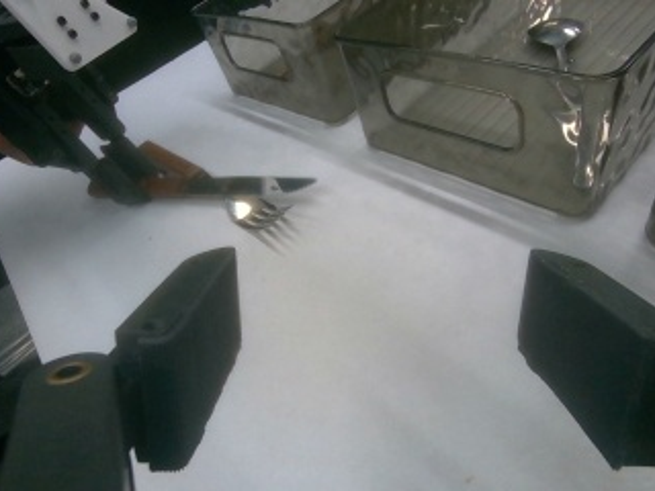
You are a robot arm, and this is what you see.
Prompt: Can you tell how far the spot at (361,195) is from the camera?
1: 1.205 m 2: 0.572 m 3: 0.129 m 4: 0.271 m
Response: 4

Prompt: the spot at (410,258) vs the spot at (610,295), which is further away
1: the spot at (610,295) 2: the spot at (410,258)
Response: 2

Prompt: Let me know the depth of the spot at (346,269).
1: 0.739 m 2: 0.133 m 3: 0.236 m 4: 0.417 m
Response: 3

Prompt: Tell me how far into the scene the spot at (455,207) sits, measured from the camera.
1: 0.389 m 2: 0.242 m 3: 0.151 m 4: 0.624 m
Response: 2

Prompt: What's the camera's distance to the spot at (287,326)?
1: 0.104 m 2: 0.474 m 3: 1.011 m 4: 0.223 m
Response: 4

